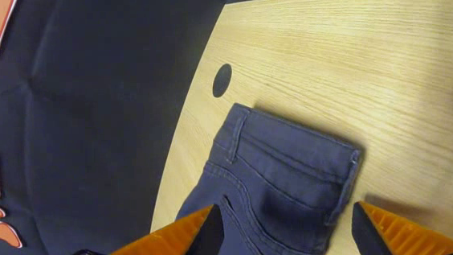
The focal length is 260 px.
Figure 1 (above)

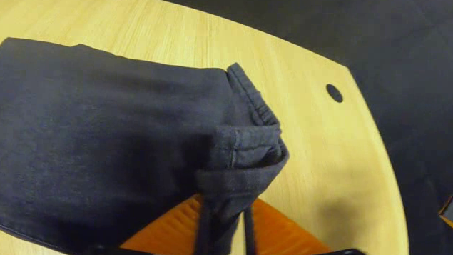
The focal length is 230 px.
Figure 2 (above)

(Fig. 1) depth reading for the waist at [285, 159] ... 19.2 cm
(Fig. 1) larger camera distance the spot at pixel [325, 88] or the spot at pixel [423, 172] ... the spot at pixel [325, 88]
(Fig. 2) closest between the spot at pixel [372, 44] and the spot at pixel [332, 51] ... the spot at pixel [372, 44]
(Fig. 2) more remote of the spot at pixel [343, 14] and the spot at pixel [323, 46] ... the spot at pixel [323, 46]
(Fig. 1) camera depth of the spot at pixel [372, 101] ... 15.1 cm
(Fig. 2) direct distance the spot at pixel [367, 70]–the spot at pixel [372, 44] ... 11.3 cm
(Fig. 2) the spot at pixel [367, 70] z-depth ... 53.5 cm
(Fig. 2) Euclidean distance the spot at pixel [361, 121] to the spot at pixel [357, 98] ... 8.7 cm
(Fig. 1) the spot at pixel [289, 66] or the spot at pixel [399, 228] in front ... the spot at pixel [399, 228]
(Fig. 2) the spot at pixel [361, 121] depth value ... 47.3 cm
